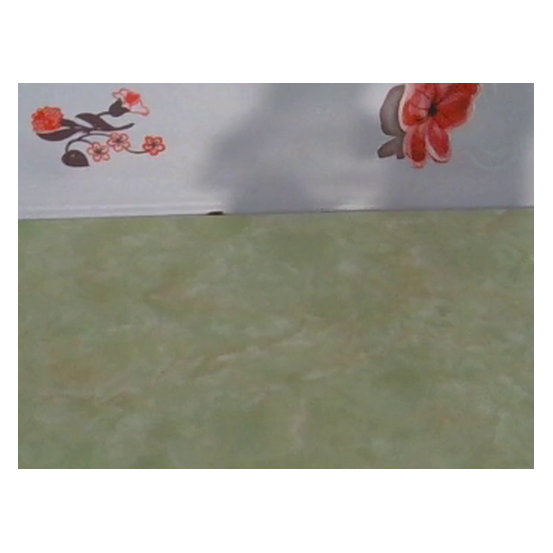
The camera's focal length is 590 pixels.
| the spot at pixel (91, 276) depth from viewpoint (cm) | 51.8 |
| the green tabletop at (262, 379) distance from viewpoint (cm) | 44.2 |
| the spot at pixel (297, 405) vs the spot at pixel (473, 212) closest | spot at pixel (297, 405) |
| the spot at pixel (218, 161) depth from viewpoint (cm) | 55.9 |
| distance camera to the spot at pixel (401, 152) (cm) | 56.9 |
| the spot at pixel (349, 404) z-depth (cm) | 42.8 |
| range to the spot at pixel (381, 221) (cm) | 59.6 |
